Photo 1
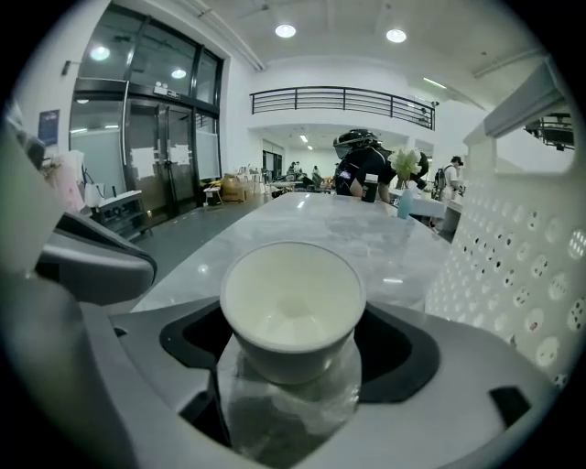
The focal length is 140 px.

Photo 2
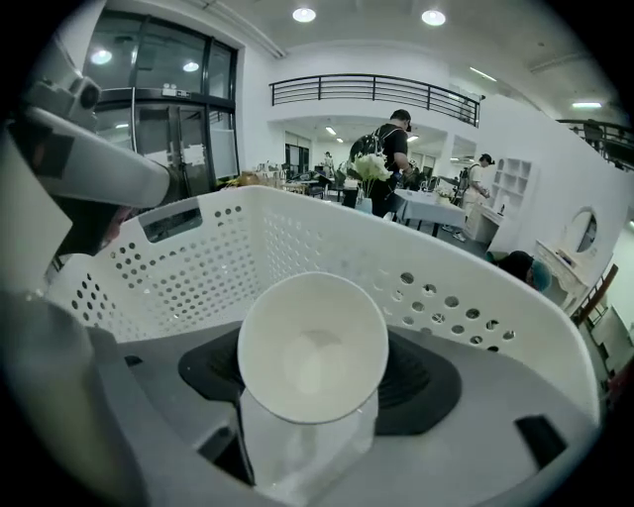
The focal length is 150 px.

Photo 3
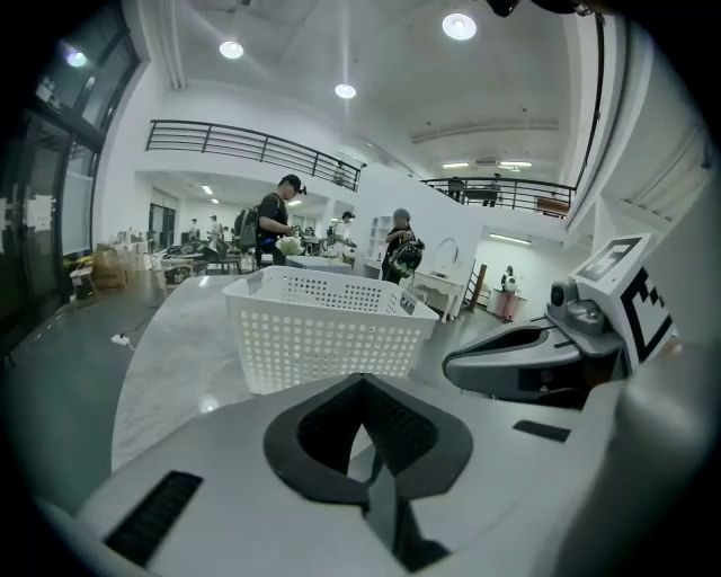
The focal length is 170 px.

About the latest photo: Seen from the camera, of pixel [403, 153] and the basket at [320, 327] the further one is pixel [403, 153].
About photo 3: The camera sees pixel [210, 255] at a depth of 79.2 inches.
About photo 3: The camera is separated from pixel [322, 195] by 178.1 inches.
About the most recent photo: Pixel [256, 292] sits 12.9 inches from the camera.
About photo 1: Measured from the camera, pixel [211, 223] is 91.7 inches away.
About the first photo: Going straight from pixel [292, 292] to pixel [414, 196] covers 65.7 inches.
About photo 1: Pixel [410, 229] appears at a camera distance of 15.4 inches.
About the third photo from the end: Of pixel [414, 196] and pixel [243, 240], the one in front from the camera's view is pixel [243, 240].
